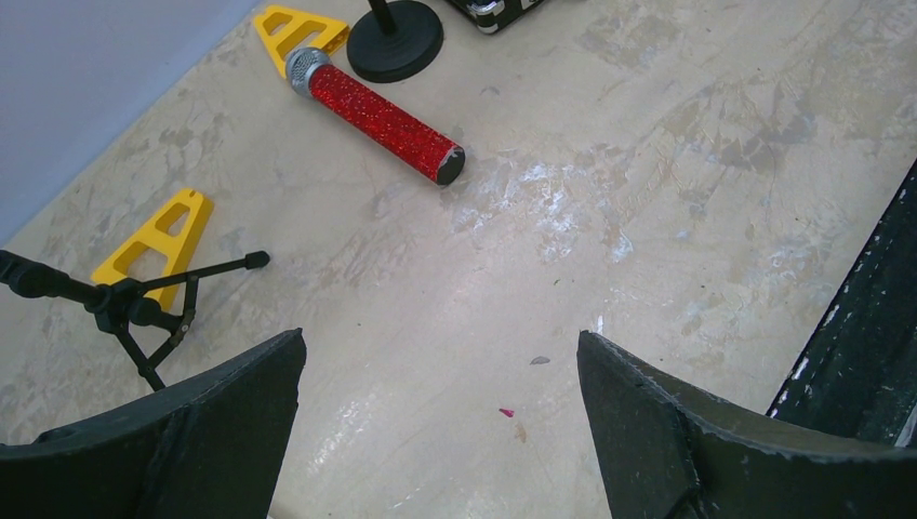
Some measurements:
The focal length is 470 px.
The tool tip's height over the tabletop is 21 cm.
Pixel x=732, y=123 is 0 cm above the tabletop.
